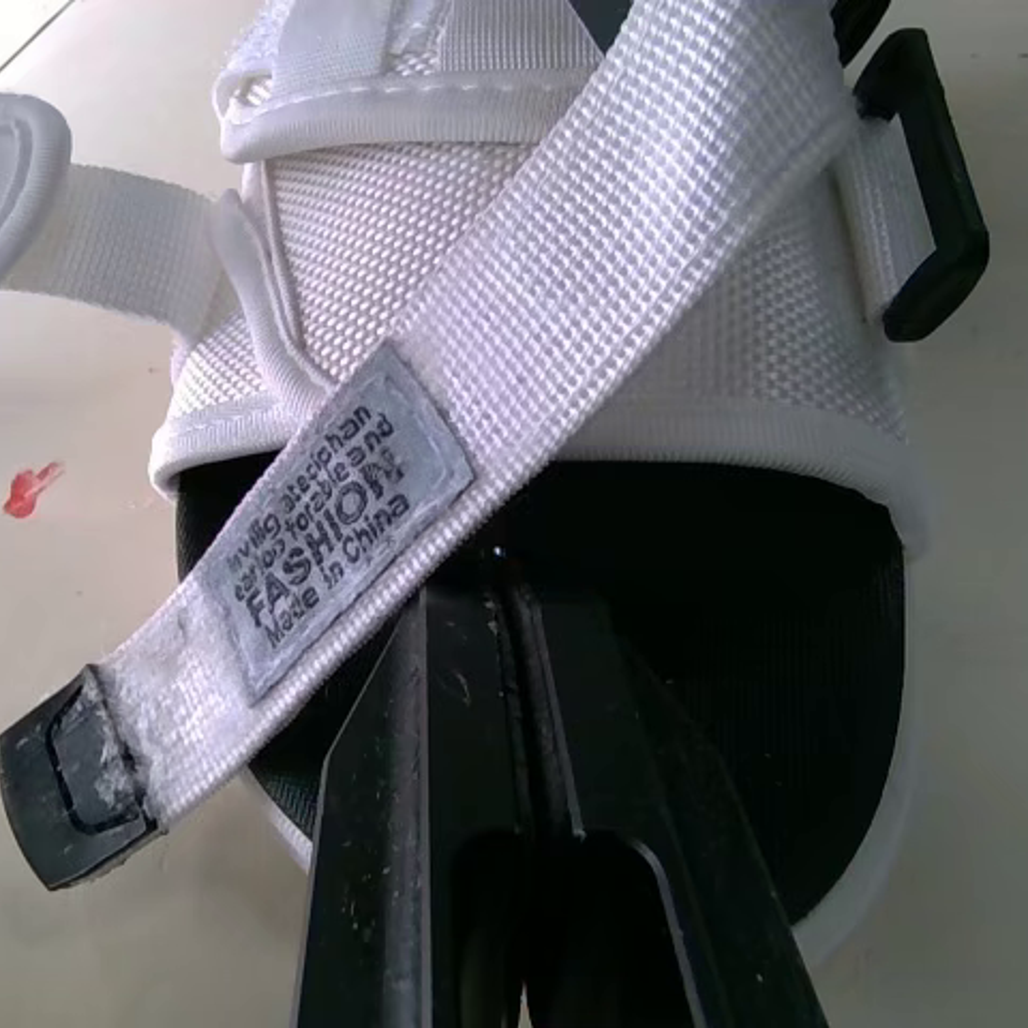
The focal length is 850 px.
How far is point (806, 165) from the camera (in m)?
0.075
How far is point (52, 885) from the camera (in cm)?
10.0
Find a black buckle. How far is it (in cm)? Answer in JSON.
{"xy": [69, 780], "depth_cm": 10.3}
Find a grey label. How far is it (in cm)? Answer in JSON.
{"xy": [378, 465], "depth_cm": 8.5}
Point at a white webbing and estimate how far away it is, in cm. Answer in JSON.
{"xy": [716, 106], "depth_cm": 7.2}
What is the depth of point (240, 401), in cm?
11.0
